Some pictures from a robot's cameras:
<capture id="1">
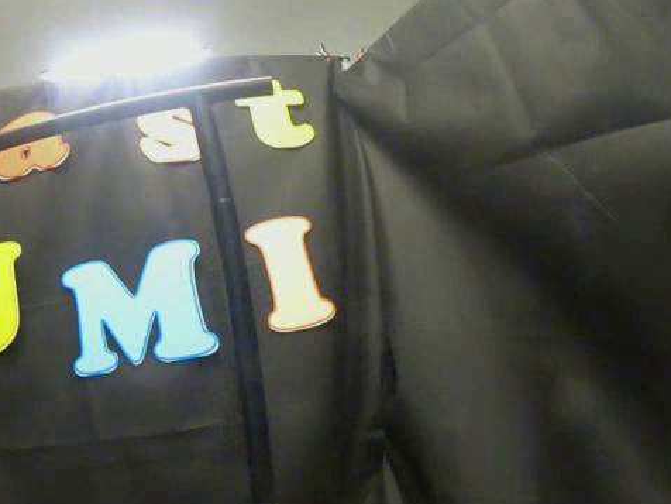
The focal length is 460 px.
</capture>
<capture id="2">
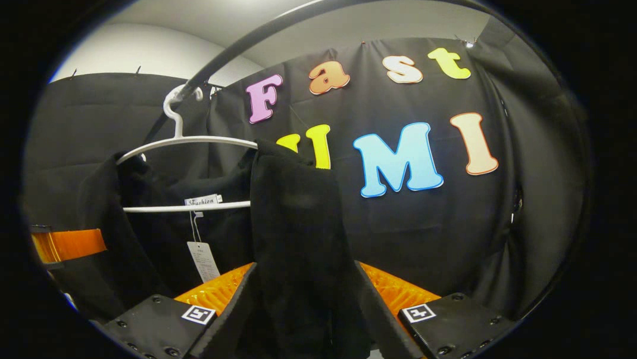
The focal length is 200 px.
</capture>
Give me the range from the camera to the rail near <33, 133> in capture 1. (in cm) 28.0 cm, roughly.
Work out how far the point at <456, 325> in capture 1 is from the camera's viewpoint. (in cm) Maybe 88.6 cm.
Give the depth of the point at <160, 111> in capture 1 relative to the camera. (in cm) I'd estimate 30.5 cm.
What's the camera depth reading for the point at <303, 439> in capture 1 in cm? It's roughly 93.6 cm from the lens.
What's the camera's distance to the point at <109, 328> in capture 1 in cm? The camera is 89.4 cm from the point at <109, 328> in capture 1.
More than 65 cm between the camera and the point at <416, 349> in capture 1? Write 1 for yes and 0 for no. 1
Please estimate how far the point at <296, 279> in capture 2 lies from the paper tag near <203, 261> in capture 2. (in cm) About 13.0 cm apart.
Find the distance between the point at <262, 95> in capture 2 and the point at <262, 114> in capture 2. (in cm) roughly 15.4 cm
